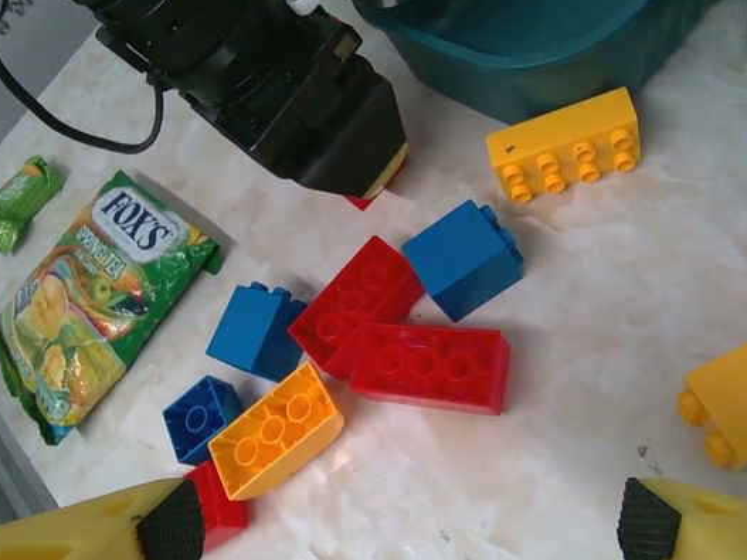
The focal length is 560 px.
Which direction, right or left, is a sideways-moving arm going if it passes over the orange-yellow brick located at (294,421) before the yellow brick located at (577,142)? Right
A curtain drawn across the picture starting from the left side would cover which first, the orange-yellow brick located at (294,421) or the yellow brick located at (577,142)? The orange-yellow brick
If this photo were rotated a quarter turn clockwise, which part would the blue brick located at (209,404) end up in, top or bottom? Top
If you crop this photo from the top edge downward, is the yellow brick located at (577,142) the last of the two to be cut away, compared with the orange-yellow brick located at (294,421)? No
Which side of the blue brick located at (209,404) do I put my fingers on to slide it closer to the gripper, left or right, in the camera view? Left
